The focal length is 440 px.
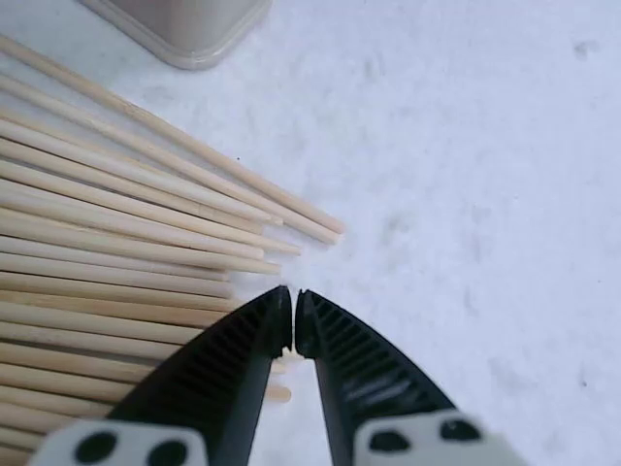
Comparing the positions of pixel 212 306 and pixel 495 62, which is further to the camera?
pixel 495 62

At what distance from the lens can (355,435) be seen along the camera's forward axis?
7.7 cm

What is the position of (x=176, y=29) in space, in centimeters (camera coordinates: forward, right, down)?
(17.8, -5.8, -8.3)

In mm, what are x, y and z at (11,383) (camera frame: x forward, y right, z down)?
(142, -101, 49)

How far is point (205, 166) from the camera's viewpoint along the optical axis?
183 mm

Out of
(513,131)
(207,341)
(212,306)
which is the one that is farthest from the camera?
(513,131)

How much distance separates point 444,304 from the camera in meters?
0.196

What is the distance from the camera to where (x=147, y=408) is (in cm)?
8.3

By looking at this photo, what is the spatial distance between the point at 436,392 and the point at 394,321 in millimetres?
98

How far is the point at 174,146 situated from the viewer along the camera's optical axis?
182mm

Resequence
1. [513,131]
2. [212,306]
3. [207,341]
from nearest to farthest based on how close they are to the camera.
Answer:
[207,341] → [212,306] → [513,131]

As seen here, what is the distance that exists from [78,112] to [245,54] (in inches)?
3.12

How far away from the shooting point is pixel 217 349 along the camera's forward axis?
0.103 m

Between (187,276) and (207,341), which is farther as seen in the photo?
(187,276)

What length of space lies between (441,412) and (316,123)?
153 mm

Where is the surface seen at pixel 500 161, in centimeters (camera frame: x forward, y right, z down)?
(23.2, 9.5, -3.8)

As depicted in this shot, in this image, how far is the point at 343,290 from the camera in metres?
0.184

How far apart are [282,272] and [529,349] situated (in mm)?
119

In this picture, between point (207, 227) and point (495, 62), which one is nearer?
point (207, 227)

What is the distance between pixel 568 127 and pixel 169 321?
0.783 feet

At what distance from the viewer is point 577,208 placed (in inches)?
9.32

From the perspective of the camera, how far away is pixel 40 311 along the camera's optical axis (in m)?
0.151

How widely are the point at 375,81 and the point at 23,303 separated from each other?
7.17 inches
